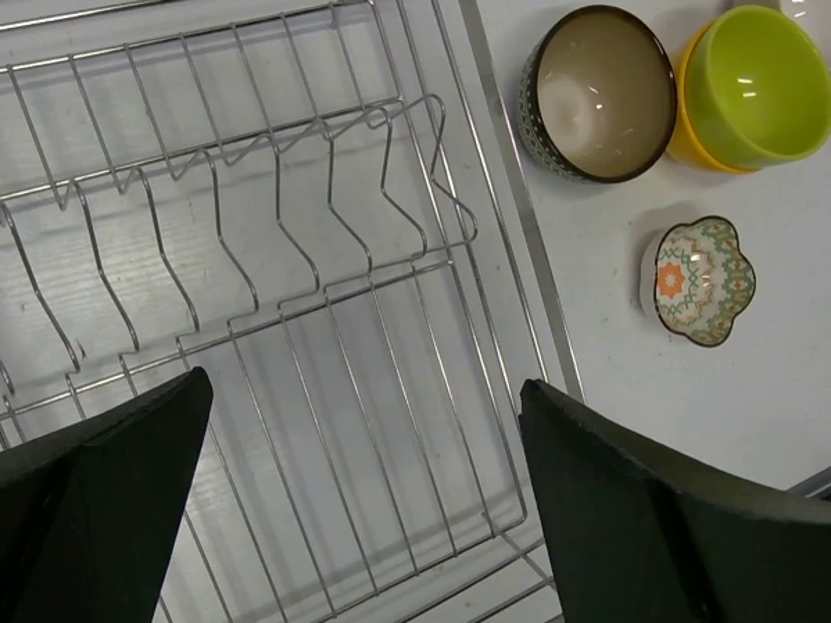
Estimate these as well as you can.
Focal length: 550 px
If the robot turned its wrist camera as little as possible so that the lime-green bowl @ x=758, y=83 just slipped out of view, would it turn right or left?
left
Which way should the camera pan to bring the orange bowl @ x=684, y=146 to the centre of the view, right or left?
right
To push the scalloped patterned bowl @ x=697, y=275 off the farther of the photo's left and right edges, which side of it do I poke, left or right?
right
